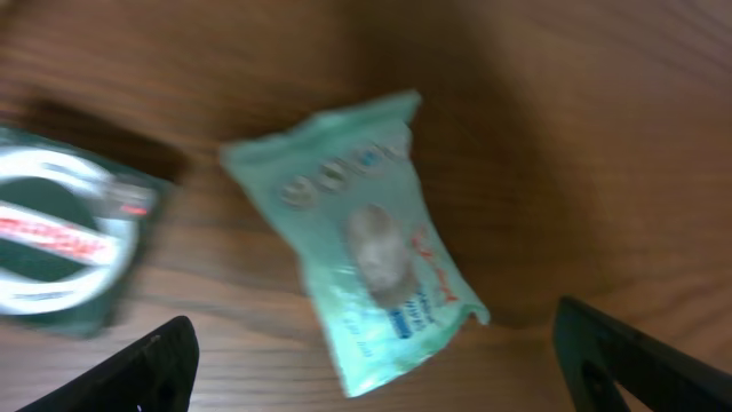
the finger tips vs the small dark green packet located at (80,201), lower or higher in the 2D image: Lower.
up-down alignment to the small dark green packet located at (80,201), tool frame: Up: 0.7 inches.
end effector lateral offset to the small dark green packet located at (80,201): Left: 3.9 inches.
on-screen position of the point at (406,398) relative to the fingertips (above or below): Below.
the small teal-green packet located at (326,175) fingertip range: 2.8 inches.
